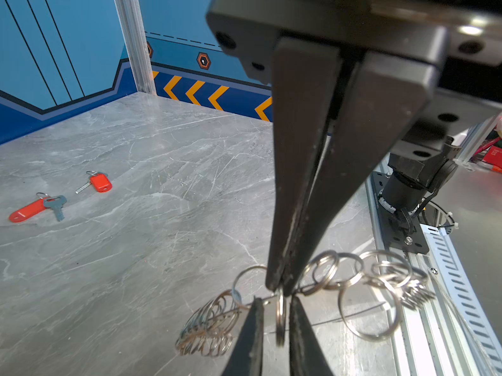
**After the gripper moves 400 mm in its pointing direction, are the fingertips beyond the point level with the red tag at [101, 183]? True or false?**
true

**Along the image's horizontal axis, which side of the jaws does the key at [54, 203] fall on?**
left

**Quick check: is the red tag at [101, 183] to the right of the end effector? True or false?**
false

